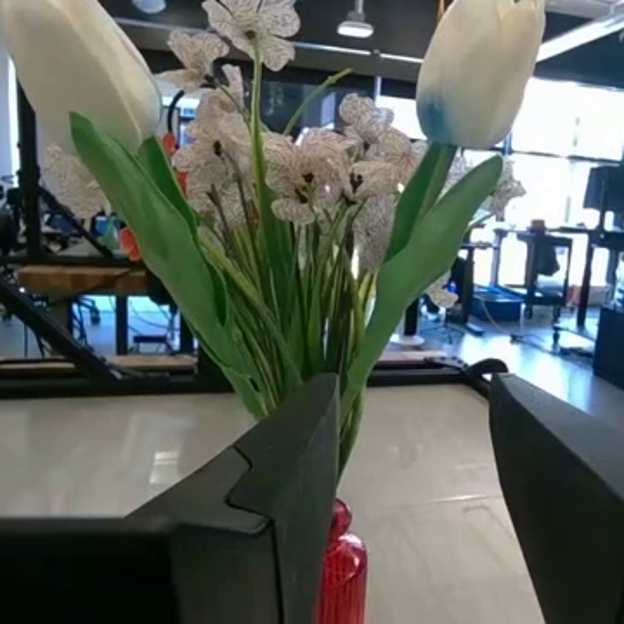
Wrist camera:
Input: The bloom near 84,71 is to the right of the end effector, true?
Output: no
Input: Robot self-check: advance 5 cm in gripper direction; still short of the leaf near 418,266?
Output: yes
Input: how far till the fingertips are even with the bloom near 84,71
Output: 60 mm
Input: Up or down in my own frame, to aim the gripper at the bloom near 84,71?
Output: up
